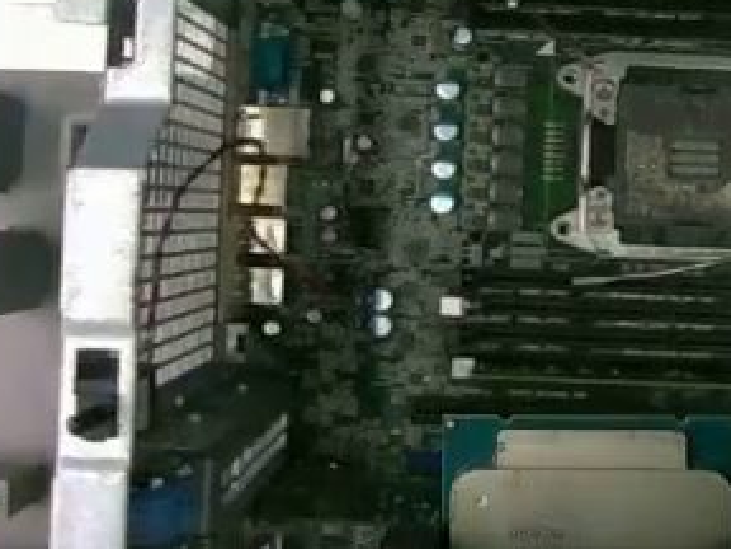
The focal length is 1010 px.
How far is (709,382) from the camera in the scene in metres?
0.360

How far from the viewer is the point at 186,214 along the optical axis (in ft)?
1.010

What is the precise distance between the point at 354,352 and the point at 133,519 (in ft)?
0.436

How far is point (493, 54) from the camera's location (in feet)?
1.198

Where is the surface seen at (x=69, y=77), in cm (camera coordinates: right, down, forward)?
(-11.2, -7.7, 40.3)

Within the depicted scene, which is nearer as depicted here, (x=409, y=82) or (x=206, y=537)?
(x=206, y=537)

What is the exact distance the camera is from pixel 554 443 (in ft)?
0.491

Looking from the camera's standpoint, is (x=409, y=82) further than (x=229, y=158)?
Yes

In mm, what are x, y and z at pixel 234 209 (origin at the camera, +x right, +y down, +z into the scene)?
(-44, -23, 355)

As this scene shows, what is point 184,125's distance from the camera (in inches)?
11.85

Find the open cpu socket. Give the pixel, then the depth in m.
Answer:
(686, 153), 0.355 m

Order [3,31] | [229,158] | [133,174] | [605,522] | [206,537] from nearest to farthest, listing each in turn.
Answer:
[605,522] < [133,174] < [206,537] < [229,158] < [3,31]

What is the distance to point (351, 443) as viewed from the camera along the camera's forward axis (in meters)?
0.382

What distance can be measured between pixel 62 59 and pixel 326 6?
0.356 ft

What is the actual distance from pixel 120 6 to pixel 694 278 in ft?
0.724

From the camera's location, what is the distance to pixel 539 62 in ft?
1.190

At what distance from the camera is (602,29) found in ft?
1.172

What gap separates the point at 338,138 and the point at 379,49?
3.6 cm
